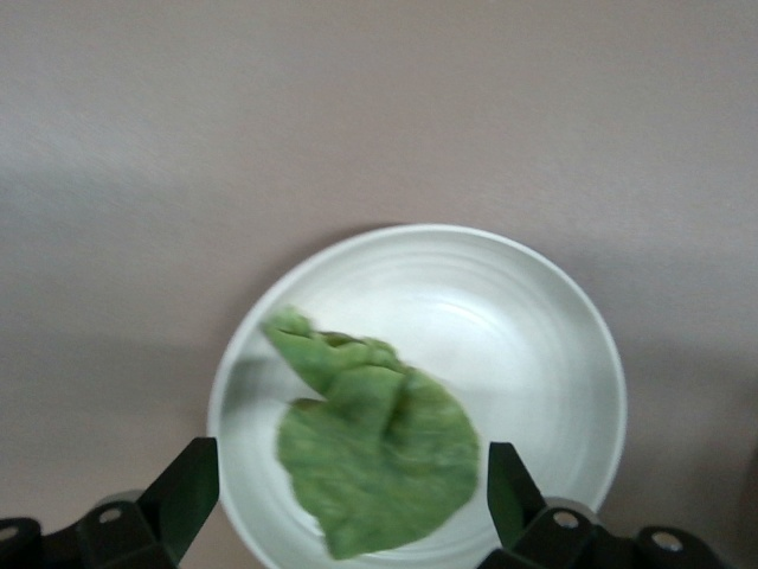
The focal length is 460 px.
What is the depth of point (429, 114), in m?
0.217
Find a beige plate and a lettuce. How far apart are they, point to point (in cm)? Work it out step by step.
Beige plate: pixel (521, 332), depth ≈ 23.0 cm
Lettuce: pixel (379, 449), depth ≈ 22.5 cm
Offset across the image ≈ 9.1 cm
Depth offset = 23.0 − 22.5 = 0.5 cm
Distance = √(offset across the image² + depth offset²) = √(9.1² + 0.5²) = 9.1 cm
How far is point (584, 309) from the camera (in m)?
0.212
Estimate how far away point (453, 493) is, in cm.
23.6
